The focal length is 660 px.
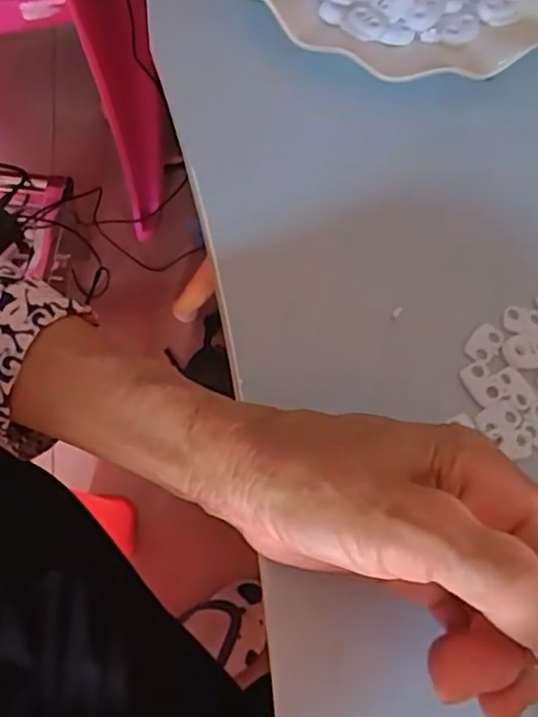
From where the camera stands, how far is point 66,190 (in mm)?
895

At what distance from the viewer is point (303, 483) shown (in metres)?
0.203

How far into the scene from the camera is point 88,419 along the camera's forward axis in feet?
0.826

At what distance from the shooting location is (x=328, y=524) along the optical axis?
198mm

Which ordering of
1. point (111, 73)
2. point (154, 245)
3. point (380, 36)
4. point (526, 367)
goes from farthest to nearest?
point (154, 245) > point (111, 73) > point (380, 36) > point (526, 367)

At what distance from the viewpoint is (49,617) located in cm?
37.3

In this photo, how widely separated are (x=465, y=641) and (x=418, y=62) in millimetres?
263

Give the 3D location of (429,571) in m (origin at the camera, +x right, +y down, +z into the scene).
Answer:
(0.044, 0.059, 0.194)

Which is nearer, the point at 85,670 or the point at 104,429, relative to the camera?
the point at 104,429

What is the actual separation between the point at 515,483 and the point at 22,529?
1.086 feet

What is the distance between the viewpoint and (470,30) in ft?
1.068

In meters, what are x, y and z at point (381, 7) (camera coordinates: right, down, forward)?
(0.056, -0.175, 0.318)

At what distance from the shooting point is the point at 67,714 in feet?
1.203

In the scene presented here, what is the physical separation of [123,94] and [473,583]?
2.902ft

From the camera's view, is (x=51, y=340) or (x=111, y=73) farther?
(x=111, y=73)

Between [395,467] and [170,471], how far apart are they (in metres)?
0.080

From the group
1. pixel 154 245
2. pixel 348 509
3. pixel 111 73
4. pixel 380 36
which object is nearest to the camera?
pixel 348 509

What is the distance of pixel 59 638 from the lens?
37.5cm

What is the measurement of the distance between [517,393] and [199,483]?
142 mm

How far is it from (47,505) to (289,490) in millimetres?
296

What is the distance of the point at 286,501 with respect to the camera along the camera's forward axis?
20.3 cm

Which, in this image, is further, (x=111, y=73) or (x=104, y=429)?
(x=111, y=73)

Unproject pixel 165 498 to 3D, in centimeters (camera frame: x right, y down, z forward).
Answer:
(-14.2, 18.9, 90.7)
